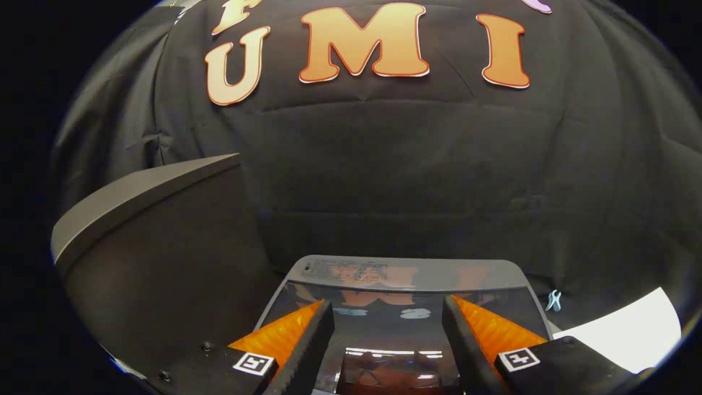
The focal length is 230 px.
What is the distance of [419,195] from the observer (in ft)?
2.22

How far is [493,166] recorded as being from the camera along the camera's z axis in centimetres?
59.6

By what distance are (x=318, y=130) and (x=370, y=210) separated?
0.33 m

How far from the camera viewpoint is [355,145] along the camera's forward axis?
65.7cm

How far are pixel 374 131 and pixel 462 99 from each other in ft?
0.90

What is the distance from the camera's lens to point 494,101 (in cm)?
51.6

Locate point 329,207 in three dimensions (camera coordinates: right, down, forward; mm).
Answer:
(-72, 38, 754)

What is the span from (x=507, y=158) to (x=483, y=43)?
1.408 ft

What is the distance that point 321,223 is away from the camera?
2.576 ft

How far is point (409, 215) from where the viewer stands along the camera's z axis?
0.71m

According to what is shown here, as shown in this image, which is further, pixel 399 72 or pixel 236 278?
pixel 399 72

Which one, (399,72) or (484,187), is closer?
(399,72)

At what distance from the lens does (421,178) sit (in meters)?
0.66

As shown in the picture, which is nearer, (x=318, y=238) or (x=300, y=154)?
(x=300, y=154)

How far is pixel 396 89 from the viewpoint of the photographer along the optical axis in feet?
1.87

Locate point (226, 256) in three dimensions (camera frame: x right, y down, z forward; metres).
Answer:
(-0.161, 0.081, 0.254)

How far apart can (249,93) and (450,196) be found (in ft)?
2.53

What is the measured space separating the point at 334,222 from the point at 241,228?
0.49 m

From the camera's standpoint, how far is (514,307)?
235mm

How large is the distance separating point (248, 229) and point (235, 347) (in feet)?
0.79

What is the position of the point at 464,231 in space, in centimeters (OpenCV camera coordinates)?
(37.2, 12.7, 69.5)
